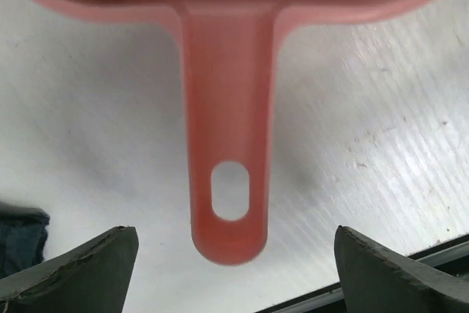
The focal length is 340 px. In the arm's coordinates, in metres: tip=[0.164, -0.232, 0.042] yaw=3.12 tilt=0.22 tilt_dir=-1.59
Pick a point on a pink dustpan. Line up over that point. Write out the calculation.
Pink dustpan: at (228, 32)
Going straight down, the gripper lands at: (233, 233)
Offset right in the image: about -0.002 m
Offset up in the image: about 0.079 m
Image right, in the arm's axes = (cos(yaw), sin(yaw)) = (cos(3.12), sin(3.12)) = (-1.000, 0.022)
Image up, in the arm's axes = (-sin(yaw), cos(yaw)) = (-0.022, -1.000)
Move = offset right * image right + offset up * image up = -0.002 * (-1.000, 0.022) + 0.079 * (-0.022, -1.000) = (0.000, -0.079) m
New position = tip + move = (0.164, -0.232) + (0.000, -0.079) = (0.164, -0.311) m
Distance to move = sqrt(0.000^2 + (-0.079)^2) = 0.079 m
Already lined up (within 0.02 m)? 0.079 >= 0.02, so no
